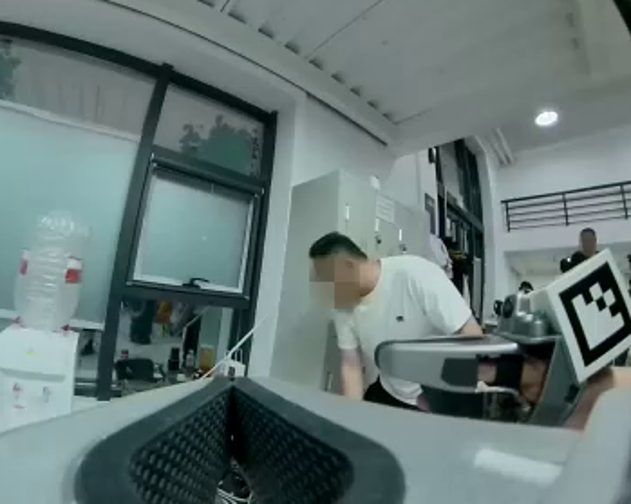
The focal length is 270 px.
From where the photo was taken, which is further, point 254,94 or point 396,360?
point 254,94

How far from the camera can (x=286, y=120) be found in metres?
2.050

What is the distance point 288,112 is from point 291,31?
0.624m

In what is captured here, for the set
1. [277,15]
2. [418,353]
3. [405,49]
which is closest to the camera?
[418,353]

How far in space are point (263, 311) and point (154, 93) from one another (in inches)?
66.34

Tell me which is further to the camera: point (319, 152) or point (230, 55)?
point (319, 152)

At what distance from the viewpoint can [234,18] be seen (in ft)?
4.896

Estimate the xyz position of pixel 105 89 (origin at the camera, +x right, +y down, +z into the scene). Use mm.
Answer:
(-1281, -1087, 1233)

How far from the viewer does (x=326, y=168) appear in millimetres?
2135

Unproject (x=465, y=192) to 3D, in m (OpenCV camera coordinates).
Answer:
(3.282, -1.237, 5.830)

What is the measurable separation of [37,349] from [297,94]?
2.276 m

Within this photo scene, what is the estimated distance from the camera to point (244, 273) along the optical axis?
1907 millimetres

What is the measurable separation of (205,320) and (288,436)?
1983mm

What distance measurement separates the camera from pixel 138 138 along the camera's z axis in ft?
4.548

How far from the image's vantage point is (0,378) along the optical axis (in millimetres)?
471

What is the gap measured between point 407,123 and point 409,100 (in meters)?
0.332

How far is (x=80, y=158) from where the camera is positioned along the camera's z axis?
113.2 cm

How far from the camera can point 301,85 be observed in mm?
1962

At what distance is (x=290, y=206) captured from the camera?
182.3 cm

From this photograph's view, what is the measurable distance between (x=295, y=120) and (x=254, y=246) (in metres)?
1.010

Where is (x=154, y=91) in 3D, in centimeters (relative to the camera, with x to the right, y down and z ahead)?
(-101.2, -110.5, 142.7)

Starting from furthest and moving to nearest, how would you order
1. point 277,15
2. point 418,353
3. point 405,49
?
point 405,49
point 277,15
point 418,353

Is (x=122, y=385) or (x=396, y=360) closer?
(x=396, y=360)
